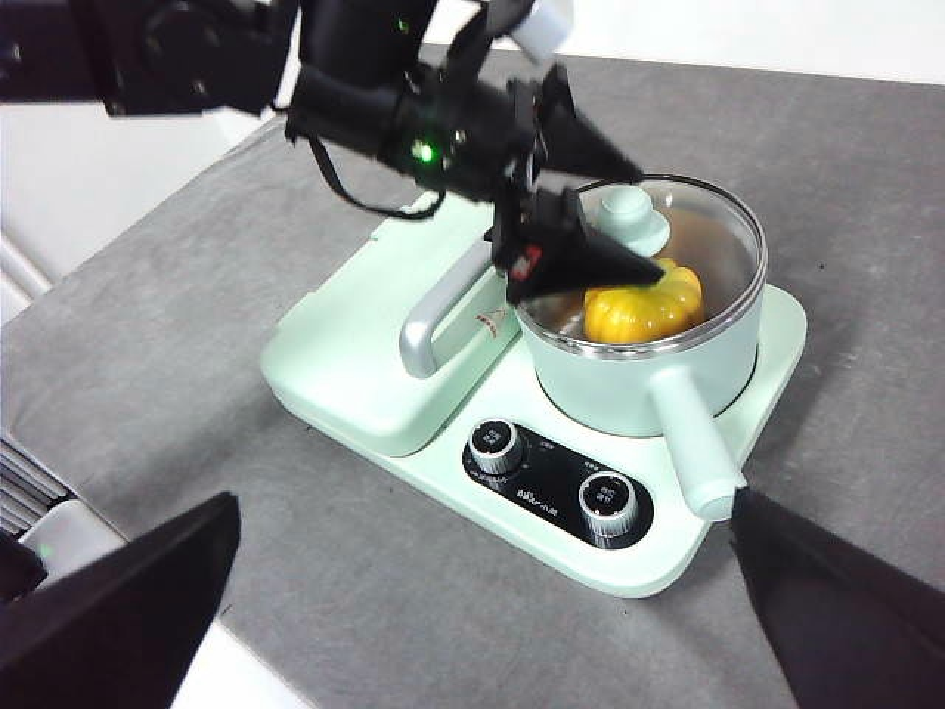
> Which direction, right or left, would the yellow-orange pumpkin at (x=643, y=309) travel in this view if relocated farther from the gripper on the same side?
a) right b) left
a
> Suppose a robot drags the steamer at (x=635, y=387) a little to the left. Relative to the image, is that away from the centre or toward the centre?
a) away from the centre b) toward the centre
b
